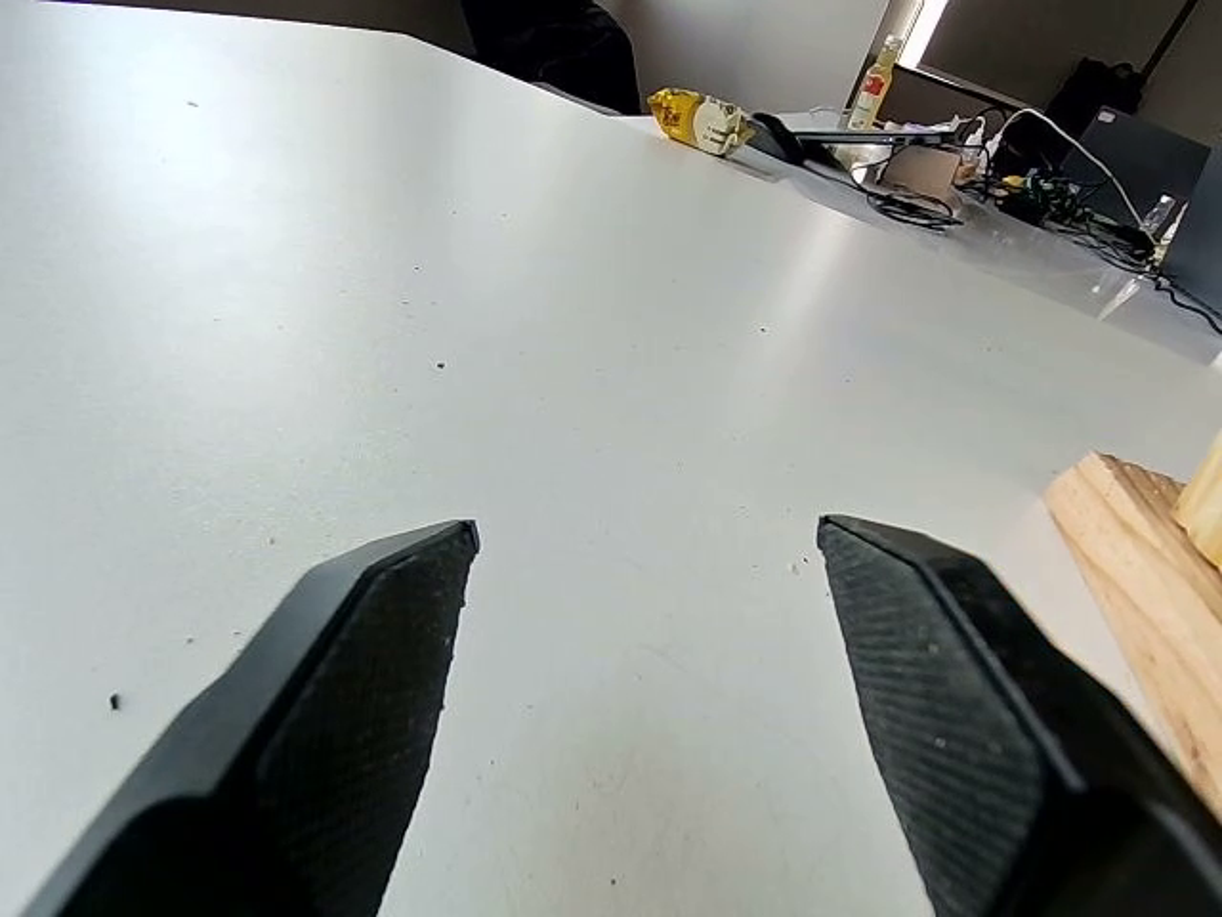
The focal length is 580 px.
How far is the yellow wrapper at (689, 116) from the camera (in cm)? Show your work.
Actual span ≈ 10.2 cm
Edge pixels: (650, 102), (747, 138)
Span in the image = √((747 − 650)² + (138 − 102)²) = 103 px
Distance = focal length × actual span / span in the image = 580 × 10.2 / 103 = 57.4 cm
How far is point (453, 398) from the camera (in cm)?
17.1
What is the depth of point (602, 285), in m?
0.260
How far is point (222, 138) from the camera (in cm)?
26.3
